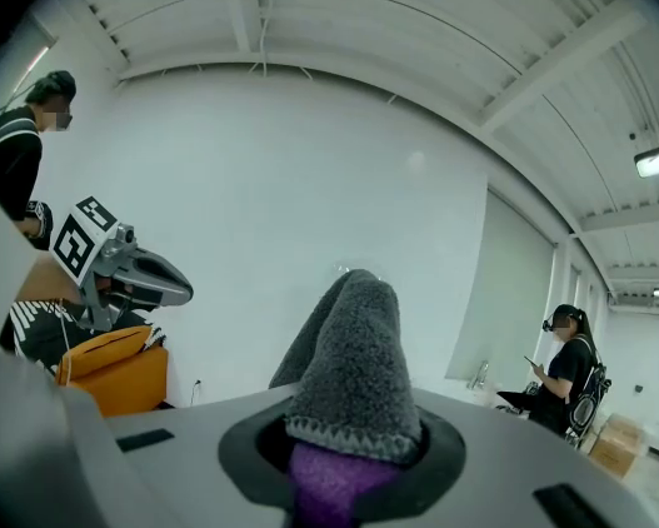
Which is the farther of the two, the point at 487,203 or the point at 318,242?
the point at 487,203

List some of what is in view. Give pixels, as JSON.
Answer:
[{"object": "cloth", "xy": [350, 352]}]

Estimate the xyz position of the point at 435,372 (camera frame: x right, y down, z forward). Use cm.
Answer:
(70.1, 71.8, 101.9)

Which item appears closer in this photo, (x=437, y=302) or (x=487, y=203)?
(x=437, y=302)

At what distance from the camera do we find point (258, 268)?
1010 mm

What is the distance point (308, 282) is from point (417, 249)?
67.8 centimetres

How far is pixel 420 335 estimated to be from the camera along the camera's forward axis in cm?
103.5

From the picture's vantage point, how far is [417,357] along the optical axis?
101.8 centimetres

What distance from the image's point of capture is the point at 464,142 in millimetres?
1215

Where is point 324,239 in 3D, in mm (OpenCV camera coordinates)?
(-28, -134, 1049)

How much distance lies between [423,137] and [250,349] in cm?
181.3

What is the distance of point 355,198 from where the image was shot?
3.567 ft

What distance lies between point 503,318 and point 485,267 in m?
0.550

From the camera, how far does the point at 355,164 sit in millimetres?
1110

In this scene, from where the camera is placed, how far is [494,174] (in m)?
1.253

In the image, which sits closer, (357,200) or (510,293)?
(357,200)

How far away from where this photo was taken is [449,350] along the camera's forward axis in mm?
1043

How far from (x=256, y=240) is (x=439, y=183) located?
1.231 meters
